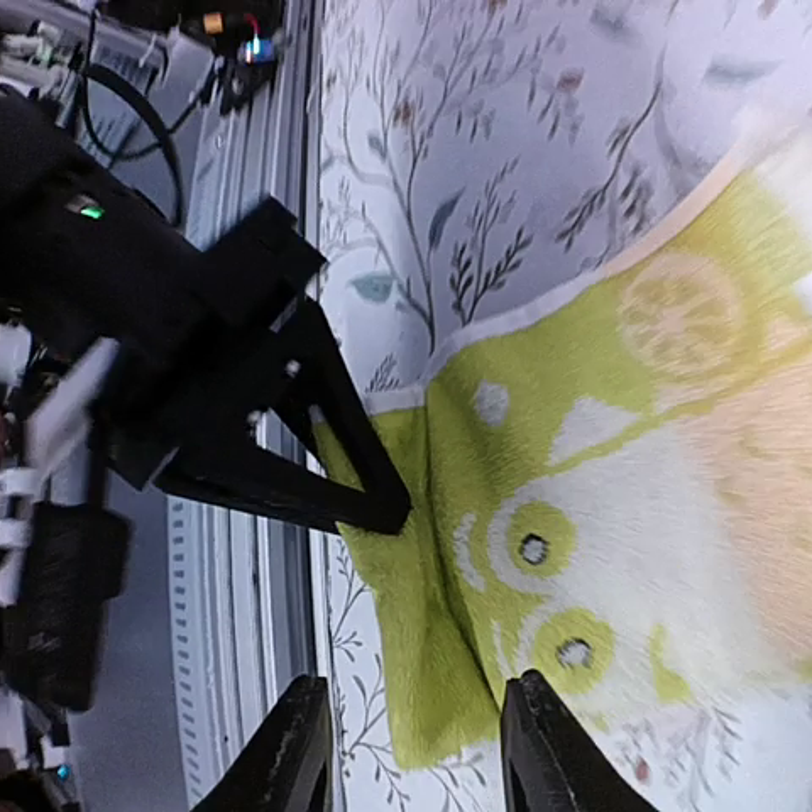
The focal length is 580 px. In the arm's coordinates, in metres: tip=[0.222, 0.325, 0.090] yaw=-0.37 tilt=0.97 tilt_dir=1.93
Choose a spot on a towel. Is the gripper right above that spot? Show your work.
Towel: at (663, 508)
Going straight down, the gripper lands at: (627, 618)
Gap right in the picture ≈ 0.013 m
Gap up in the picture ≈ 0.033 m
Picture right, in the arm's axes = (cos(yaw), sin(yaw)) = (cos(-0.37), sin(-0.37)) = (0.932, -0.362)
Picture up, in the arm's axes = (-sin(yaw), cos(yaw)) = (0.362, 0.932)
Move = gap right × picture right + gap up × picture up = 0.013 × (0.932, -0.362) + 0.033 × (0.362, 0.932) = (0.024, 0.026) m
Target = tip + move = (0.222, 0.325) + (0.024, 0.026) = (0.246, 0.351) m
Length of the move = √(0.024² + 0.026²) = 0.035 m
Lined up (within 0.02 m)? 0.035 ≥ 0.02, so no
